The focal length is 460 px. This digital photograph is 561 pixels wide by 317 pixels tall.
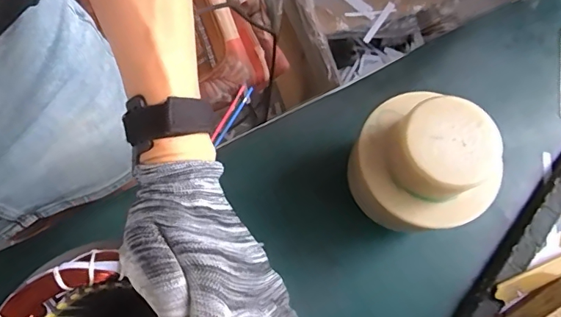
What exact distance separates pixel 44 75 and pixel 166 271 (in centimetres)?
24.8

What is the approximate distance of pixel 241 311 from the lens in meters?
0.242

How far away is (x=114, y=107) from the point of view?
46.5 centimetres

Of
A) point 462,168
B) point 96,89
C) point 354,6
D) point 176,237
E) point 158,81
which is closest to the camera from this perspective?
point 176,237

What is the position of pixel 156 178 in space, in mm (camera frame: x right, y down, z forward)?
(-77, 12, 276)

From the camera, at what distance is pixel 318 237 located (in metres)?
0.444

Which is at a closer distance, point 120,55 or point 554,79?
point 120,55

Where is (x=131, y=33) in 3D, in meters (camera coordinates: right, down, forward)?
(-0.092, -0.076, 0.271)

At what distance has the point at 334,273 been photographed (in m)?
0.435

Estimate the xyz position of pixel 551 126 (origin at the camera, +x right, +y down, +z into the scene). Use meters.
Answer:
(0.282, -0.034, 0.510)

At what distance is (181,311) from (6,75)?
0.249 meters

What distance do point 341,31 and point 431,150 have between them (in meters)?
0.641

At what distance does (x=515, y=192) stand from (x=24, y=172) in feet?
1.588

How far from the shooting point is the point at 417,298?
1.422 ft

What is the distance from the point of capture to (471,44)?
0.541m

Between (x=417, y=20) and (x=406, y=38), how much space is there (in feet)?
0.343

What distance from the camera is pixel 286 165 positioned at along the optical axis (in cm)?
45.6

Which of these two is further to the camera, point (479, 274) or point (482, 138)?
point (479, 274)

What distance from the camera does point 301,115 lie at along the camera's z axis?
48.2 centimetres

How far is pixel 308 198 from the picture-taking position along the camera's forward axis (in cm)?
45.0

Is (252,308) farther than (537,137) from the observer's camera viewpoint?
No

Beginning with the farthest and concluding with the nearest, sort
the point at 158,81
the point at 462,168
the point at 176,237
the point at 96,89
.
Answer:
1. the point at 96,89
2. the point at 462,168
3. the point at 158,81
4. the point at 176,237

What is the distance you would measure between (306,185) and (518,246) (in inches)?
7.91
